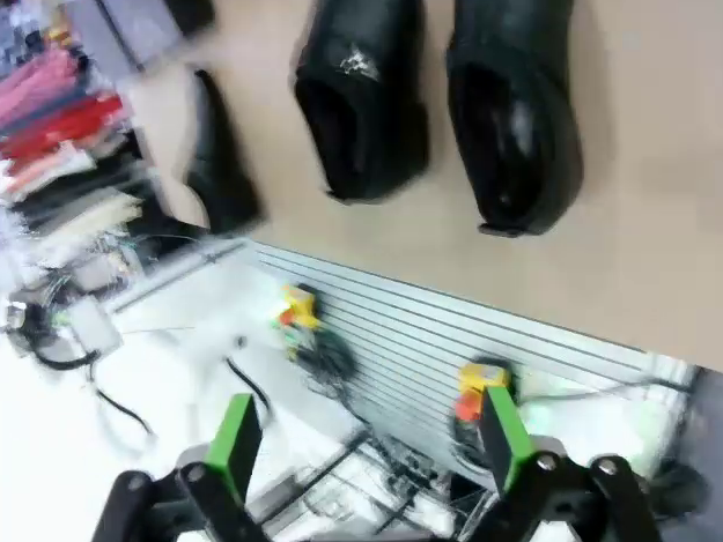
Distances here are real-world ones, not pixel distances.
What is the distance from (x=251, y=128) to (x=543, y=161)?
46.5cm

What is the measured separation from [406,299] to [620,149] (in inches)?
20.47

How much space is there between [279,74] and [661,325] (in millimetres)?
489

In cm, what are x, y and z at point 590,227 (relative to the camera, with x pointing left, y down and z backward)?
(-18.2, -3.6, -30.0)

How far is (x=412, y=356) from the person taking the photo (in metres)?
0.814

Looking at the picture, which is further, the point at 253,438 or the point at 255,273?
the point at 255,273

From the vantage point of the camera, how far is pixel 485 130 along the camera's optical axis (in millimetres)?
243

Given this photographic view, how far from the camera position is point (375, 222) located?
488 millimetres

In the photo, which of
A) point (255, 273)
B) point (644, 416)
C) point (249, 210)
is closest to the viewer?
point (644, 416)

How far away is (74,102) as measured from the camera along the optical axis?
147.7 centimetres

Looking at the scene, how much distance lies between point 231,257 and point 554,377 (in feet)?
3.591

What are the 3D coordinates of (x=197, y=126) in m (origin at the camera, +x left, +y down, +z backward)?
(0.251, -0.222, -0.584)

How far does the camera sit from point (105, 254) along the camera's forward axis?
3.253m

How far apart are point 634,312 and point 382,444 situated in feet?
3.062

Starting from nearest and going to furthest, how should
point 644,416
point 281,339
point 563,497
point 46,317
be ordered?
point 563,497 < point 644,416 < point 46,317 < point 281,339

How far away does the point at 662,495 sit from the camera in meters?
0.447

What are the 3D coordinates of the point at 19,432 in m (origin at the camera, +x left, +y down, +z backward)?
(1.250, 0.580, -1.076)

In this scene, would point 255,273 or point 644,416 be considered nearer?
point 644,416

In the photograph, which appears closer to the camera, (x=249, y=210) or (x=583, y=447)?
(x=583, y=447)

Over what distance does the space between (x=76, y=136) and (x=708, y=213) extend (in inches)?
82.89

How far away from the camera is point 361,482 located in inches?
45.81

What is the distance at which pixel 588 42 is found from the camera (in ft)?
0.754

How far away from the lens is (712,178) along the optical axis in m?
0.208
